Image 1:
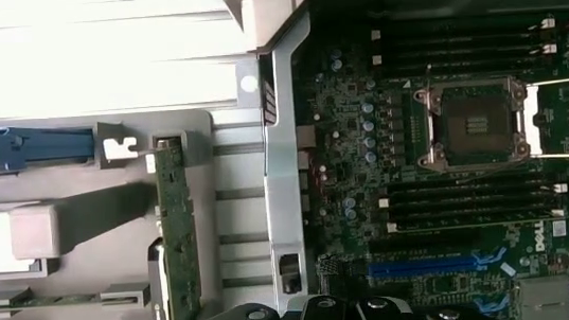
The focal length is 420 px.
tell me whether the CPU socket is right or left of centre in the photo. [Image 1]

right

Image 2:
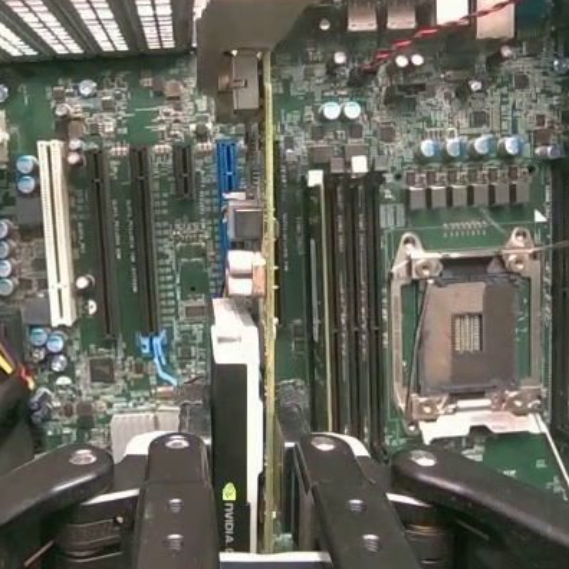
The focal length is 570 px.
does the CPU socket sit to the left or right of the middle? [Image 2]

right

